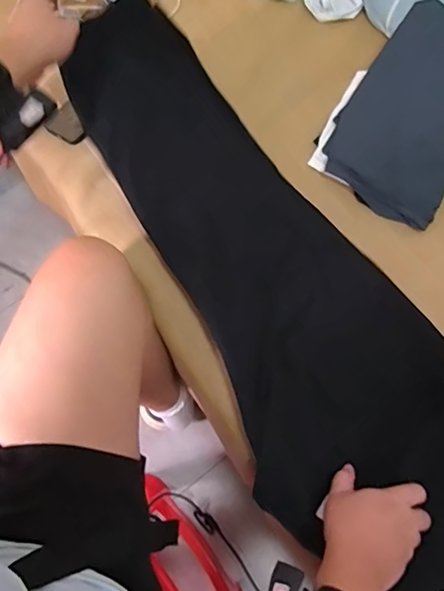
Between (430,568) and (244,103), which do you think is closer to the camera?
(430,568)

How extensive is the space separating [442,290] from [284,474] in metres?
0.36

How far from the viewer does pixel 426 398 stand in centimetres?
61.7

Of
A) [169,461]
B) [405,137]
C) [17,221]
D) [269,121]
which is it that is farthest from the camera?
[17,221]

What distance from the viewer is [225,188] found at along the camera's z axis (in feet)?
2.10

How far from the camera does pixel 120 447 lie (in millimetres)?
556

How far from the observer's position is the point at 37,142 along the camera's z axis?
0.77 meters

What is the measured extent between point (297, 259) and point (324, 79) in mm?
399

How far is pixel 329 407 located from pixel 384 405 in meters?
0.07

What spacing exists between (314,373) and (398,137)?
0.39 meters

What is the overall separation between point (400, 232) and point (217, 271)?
0.30 meters

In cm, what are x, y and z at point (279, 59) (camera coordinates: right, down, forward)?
(11.0, -45.0, 85.7)

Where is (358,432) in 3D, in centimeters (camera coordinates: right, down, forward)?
(17.6, 17.5, 62.3)

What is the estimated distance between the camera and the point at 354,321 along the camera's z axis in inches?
25.48

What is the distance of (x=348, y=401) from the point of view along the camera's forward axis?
24.82 inches

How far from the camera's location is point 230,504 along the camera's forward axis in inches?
38.41

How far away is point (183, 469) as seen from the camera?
1002 mm

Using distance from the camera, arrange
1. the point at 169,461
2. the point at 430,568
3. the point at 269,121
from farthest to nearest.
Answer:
1. the point at 169,461
2. the point at 269,121
3. the point at 430,568

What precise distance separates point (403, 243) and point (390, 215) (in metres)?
0.05

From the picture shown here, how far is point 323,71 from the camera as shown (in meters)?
0.84

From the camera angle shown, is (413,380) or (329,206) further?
(329,206)

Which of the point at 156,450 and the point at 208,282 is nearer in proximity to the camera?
the point at 208,282

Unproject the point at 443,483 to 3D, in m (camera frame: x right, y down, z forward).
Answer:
(0.263, 0.220, 0.579)
